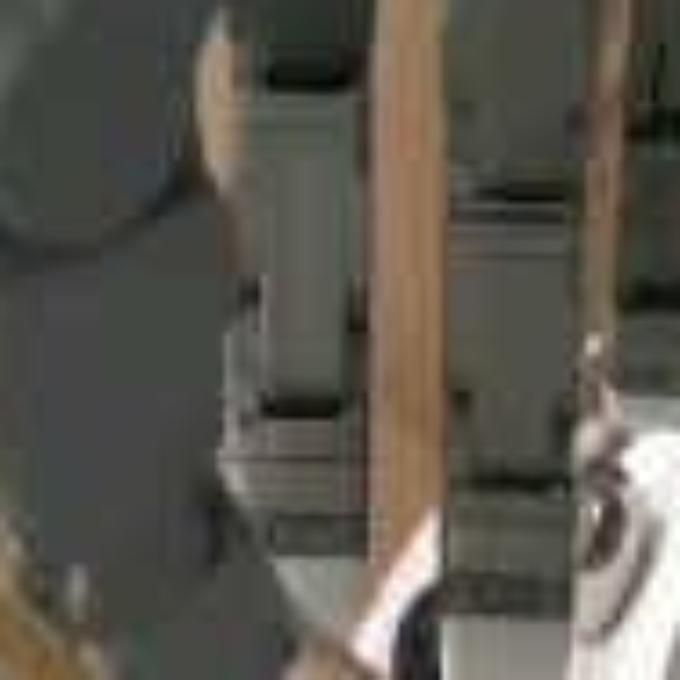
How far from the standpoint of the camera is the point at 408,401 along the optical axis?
10.226 feet

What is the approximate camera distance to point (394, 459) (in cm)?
277.2

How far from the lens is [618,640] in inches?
25.63

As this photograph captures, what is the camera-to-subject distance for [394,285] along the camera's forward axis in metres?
3.207
